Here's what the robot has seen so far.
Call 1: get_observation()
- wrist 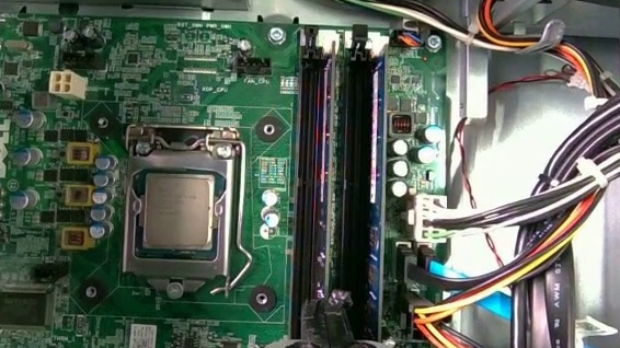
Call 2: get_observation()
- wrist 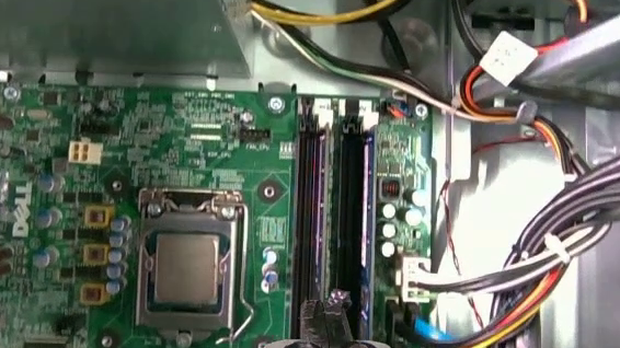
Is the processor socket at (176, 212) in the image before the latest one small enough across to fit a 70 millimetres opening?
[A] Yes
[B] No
A
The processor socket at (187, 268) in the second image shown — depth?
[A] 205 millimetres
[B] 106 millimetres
A
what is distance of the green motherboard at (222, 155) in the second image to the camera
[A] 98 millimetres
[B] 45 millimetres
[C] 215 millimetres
C
